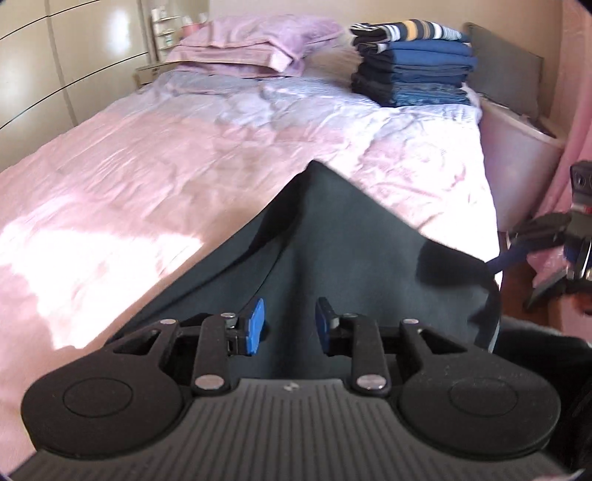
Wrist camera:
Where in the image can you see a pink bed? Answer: (x=185, y=178)
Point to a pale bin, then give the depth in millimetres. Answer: (x=518, y=148), 718 mm
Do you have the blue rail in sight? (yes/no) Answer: No
